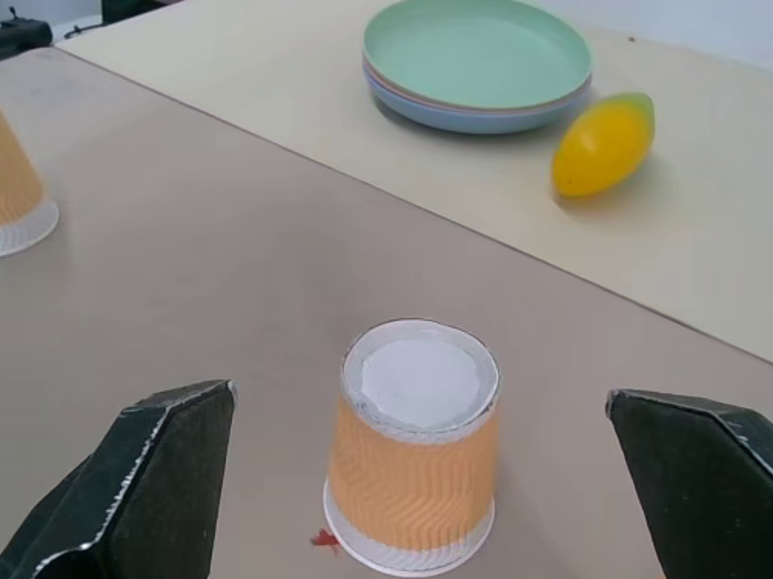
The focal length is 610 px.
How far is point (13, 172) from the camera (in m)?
0.352
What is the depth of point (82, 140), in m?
0.472
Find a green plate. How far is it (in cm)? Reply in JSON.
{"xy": [498, 54], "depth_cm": 53.9}
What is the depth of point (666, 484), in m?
0.086
